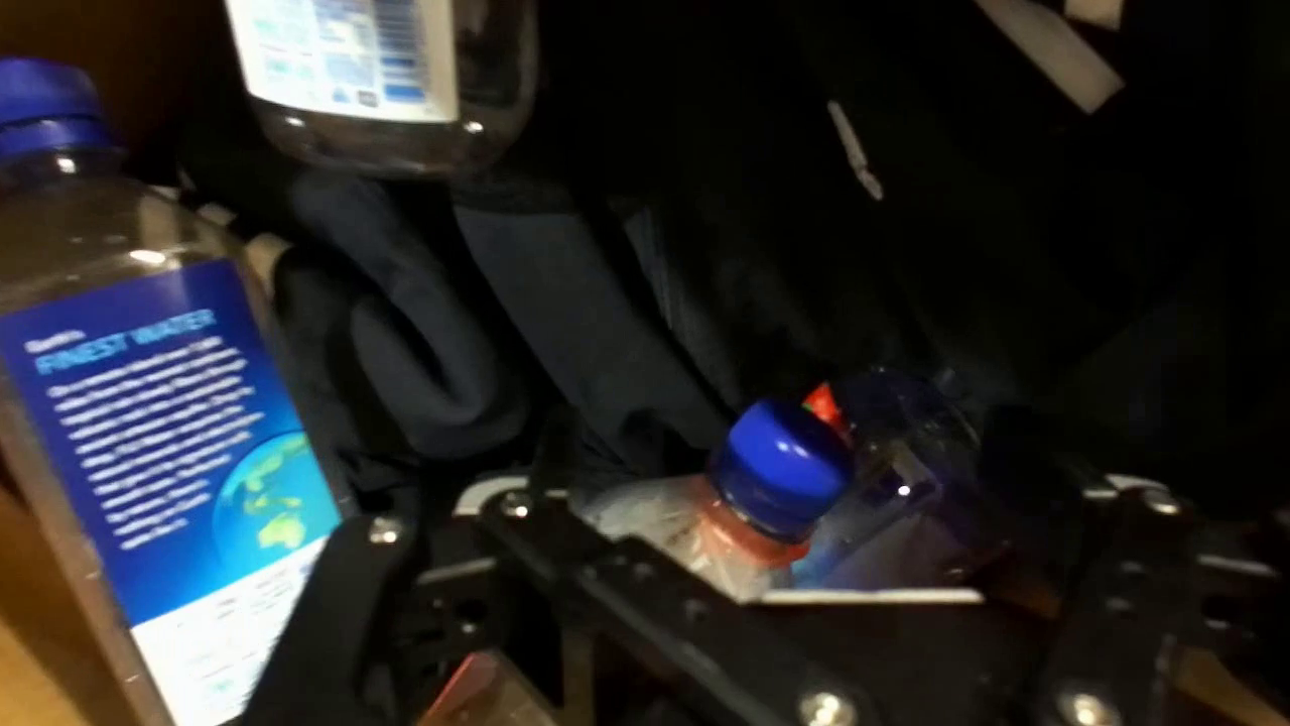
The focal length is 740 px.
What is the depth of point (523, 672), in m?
0.11
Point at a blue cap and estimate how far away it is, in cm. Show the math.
Pixel: (781, 465)
Endpoints: (732, 429), (831, 507)
Size in the image = √((831 - 732)² + (507 - 429)²) = 126 px
Actual size ≈ 3.0 cm
Depth = focal length × actual size / size in the image = 740 × 3.0 / 126 = 17.6 cm
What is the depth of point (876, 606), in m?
0.10
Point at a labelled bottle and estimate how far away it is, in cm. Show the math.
Pixel: (391, 82)
Endpoints: (247, 89), (534, 89)
Size in the image = 534 - 247 = 287 px
Actual size ≈ 6.5 cm
Depth = focal length × actual size / size in the image = 740 × 6.5 / 287 = 16.8 cm
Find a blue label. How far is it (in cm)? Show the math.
Pixel: (145, 379)
Endpoints: (106, 288), (232, 582)
Size in the image = √((232 - 106)² + (582 - 288)²) = 320 px
Actual size ≈ 7.5 cm
Depth = focal length × actual size / size in the image = 740 × 7.5 / 320 = 17.3 cm
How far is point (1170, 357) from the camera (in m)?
0.16
